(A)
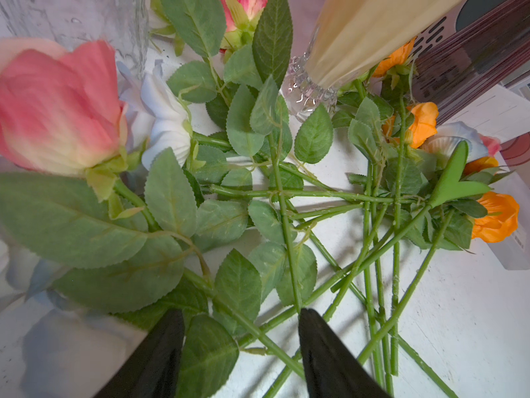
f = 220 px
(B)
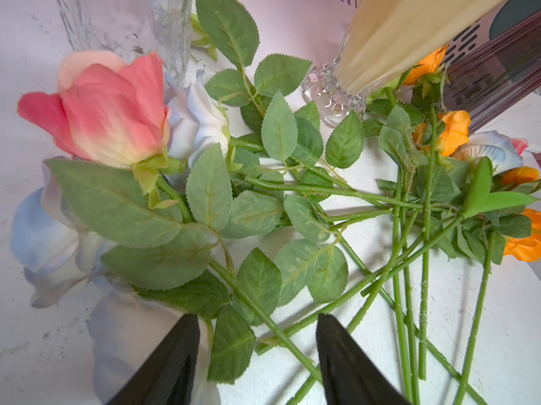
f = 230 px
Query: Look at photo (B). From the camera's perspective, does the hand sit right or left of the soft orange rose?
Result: left
